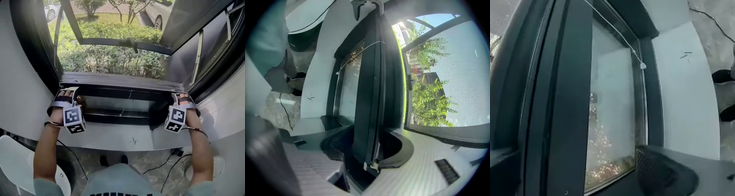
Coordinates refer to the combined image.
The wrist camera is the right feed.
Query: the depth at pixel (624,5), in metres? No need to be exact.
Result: 0.51
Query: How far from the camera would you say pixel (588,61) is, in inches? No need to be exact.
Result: 7
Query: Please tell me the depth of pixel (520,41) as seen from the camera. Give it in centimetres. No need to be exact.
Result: 8
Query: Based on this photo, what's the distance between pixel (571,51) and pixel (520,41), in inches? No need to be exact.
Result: 3
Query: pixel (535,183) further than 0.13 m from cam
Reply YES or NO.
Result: NO.
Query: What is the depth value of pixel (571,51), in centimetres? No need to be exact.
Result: 15
